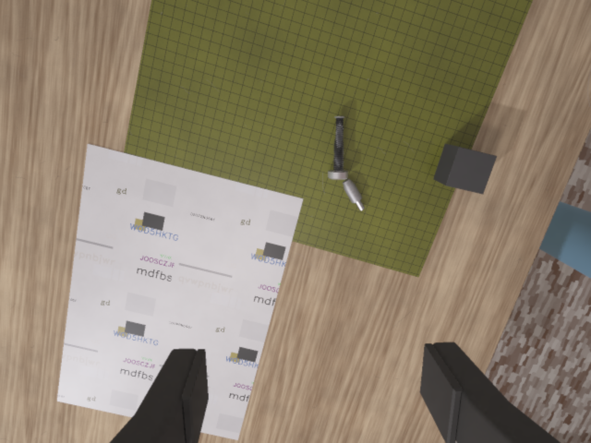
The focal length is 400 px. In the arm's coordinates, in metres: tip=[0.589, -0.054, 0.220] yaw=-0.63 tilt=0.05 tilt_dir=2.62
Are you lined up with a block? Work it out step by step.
Block: at (464, 168)
Going straight down, the gripper lands at: (303, 188)
Offset right in the image: about 0.139 m
Offset up in the image: about 0.025 m
Image right, in the arm's axes = (cos(yaw), sin(yaw)) = (cos(-0.63), sin(-0.63)) = (0.808, -0.589)
Image up, in the arm's axes = (-sin(yaw), cos(yaw)) = (0.589, 0.808)
Move = offset right * image right + offset up * image up = 0.139 * (0.808, -0.589) + 0.025 * (0.589, 0.808) = (0.127, -0.062) m
Goal = tip + move = (0.589, -0.054) + (0.127, -0.062) = (0.716, -0.116) m
Distance to move = sqrt(0.127^2 + (-0.062)^2) = 0.141 m
Lined up (within 0.02 m)? 0.141 >= 0.02, so no
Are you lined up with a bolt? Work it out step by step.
Bolt: at (338, 150)
Going straight down, the gripper lands at: (303, 188)
Offset right in the image: about 0.031 m
Offset up in the image: about 0.037 m
Image right, in the arm's axes = (cos(yaw), sin(yaw)) = (cos(-0.63), sin(-0.63)) = (0.808, -0.589)
Image up, in the arm's axes = (-sin(yaw), cos(yaw)) = (0.589, 0.808)
Move = offset right * image right + offset up * image up = 0.031 * (0.808, -0.589) + 0.037 * (0.589, 0.808) = (0.047, 0.012) m
Goal = tip + move = (0.589, -0.054) + (0.047, 0.012) = (0.636, -0.042) m
Distance to move = sqrt(0.047^2 + 0.012^2) = 0.049 m
Lined up (within 0.02 m)? 0.049 >= 0.02, so no
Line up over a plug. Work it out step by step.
Plug: at (353, 193)
Going straight down, the gripper lands at: (303, 188)
Offset right in the image: about 0.047 m
Offset up in the image: about -0.003 m
Image right, in the arm's axes = (cos(yaw), sin(yaw)) = (cos(-0.63), sin(-0.63)) = (0.808, -0.589)
Image up, in the arm's axes = (-sin(yaw), cos(yaw)) = (0.589, 0.808)
Move = offset right * image right + offset up * image up = 0.047 * (0.808, -0.589) + (-0.003) * (0.589, 0.808) = (0.036, -0.030) m
Goal = tip + move = (0.589, -0.054) + (0.036, -0.030) = (0.625, -0.084) m
Distance to move = sqrt(0.036^2 + (-0.030)^2) = 0.047 m
Already lined up (within 0.02 m)? 0.047 >= 0.02, so no
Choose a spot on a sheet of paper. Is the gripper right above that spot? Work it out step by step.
Sheet of paper: at (171, 282)
Going straight down, the gripper lands at: (303, 188)
Offset right in the image: about -0.136 m
Offset up in the image: about -0.100 m
Image right, in the arm's axes = (cos(yaw), sin(yaw)) = (cos(-0.63), sin(-0.63)) = (0.808, -0.589)
Image up, in the arm's axes = (-sin(yaw), cos(yaw)) = (0.589, 0.808)
Move = offset right * image right + offset up * image up = -0.136 * (0.808, -0.589) + (-0.100) * (0.589, 0.808) = (-0.169, -0.001) m
Goal = tip + move = (0.589, -0.054) + (-0.169, -0.001) = (0.420, -0.055) m
Distance to move = sqrt((-0.169)^2 + (-0.001)^2) = 0.169 m
Lined up (within 0.02 m)? 0.169 >= 0.02, so no
